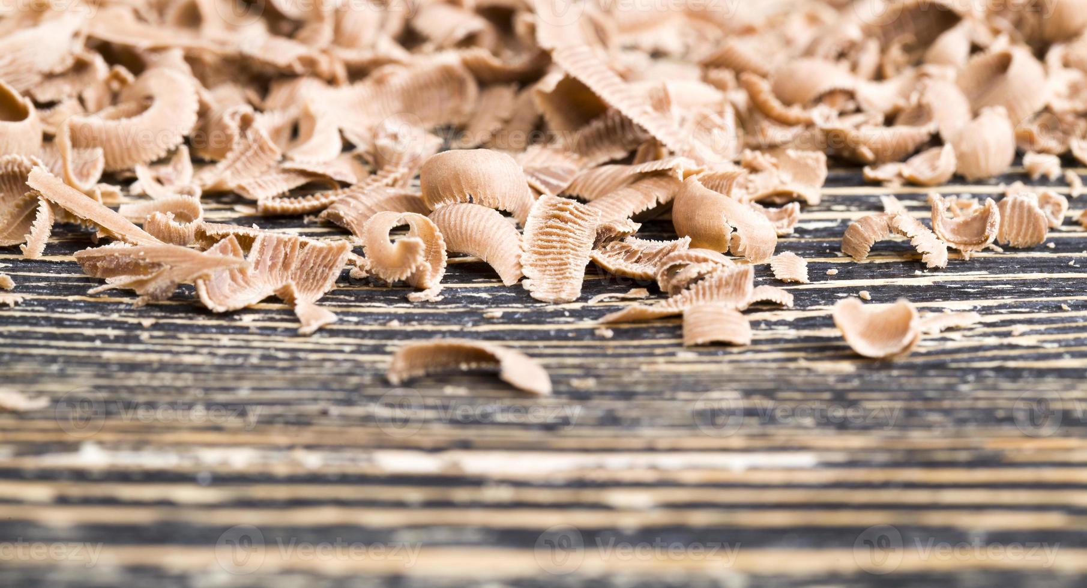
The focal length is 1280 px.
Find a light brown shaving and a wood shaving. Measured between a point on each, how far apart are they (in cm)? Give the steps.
Light brown shaving: at (151, 266), depth ≈ 16.3 cm
Wood shaving: at (466, 361), depth ≈ 14.7 cm
Offset across the image ≈ 4.2 cm
Depth offset = 16.3 - 14.7 = 1.6 cm
Total distance = √(offset across the image² + depth offset²) = √(4.2² + 1.6²) = 4.5 cm
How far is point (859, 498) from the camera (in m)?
0.129
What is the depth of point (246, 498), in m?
0.128
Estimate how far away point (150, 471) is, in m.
0.131
